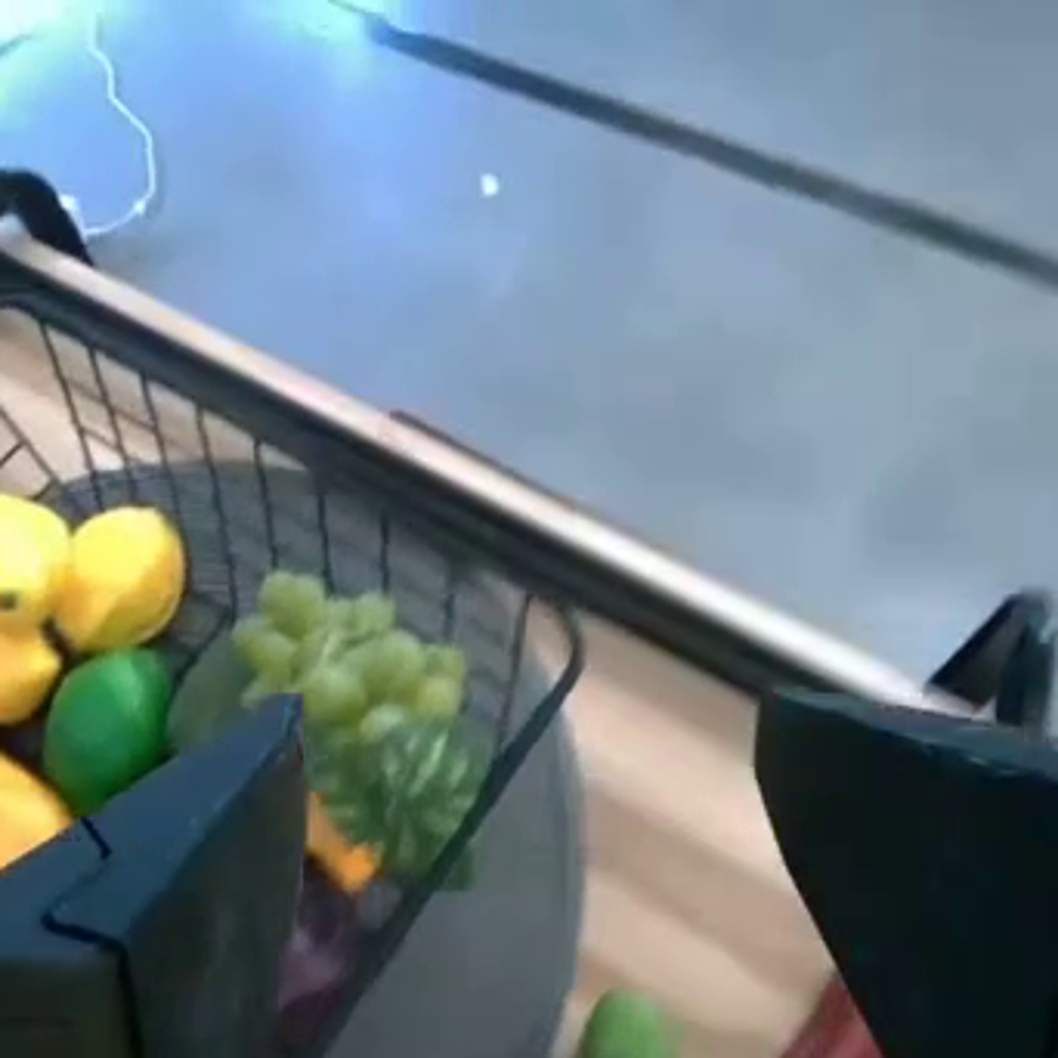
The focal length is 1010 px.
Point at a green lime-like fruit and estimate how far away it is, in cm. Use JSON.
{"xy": [112, 694], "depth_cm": 39.7}
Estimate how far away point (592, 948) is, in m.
0.39
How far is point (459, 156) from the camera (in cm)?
189.1
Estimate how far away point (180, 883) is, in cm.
6.6
